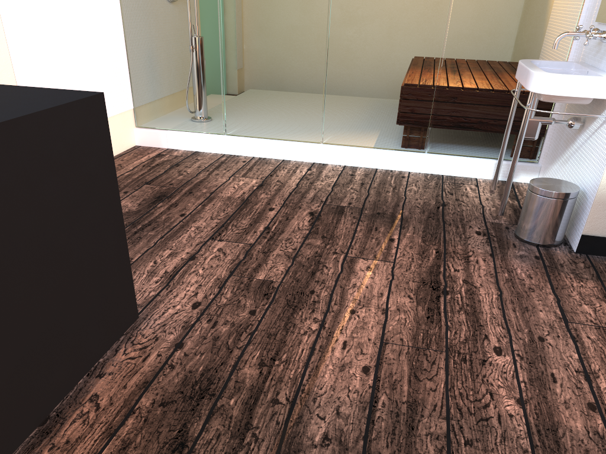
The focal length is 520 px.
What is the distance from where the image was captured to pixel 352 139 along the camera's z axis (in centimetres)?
346

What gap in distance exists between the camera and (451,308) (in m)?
1.96

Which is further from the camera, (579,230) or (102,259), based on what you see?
(579,230)

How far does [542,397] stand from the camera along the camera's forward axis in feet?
5.08

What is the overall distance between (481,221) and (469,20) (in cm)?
120

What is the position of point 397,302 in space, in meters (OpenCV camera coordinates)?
(0.36, 0.21, 1.98)

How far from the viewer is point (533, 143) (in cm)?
322

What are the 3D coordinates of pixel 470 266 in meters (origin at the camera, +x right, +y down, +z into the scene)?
(0.72, 0.08, 2.26)

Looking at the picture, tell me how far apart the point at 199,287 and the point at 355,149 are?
180cm

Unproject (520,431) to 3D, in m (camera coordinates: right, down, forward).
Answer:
(0.59, 0.50, 1.43)

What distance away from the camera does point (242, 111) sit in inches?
139

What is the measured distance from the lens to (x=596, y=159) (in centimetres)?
233

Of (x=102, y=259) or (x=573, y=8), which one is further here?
(x=573, y=8)

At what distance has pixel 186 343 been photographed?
5.63 feet

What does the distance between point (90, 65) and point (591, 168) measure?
2.81m

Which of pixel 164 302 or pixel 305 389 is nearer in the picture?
pixel 305 389

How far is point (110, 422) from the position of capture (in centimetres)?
141

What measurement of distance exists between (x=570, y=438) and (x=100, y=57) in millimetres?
3189

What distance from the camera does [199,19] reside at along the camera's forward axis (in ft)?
10.9

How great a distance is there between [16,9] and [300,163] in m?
1.79

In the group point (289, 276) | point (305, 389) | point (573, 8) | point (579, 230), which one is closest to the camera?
point (305, 389)

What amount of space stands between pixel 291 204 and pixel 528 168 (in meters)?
1.55

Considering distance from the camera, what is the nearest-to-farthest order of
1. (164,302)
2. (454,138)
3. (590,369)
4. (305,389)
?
(305,389), (590,369), (164,302), (454,138)
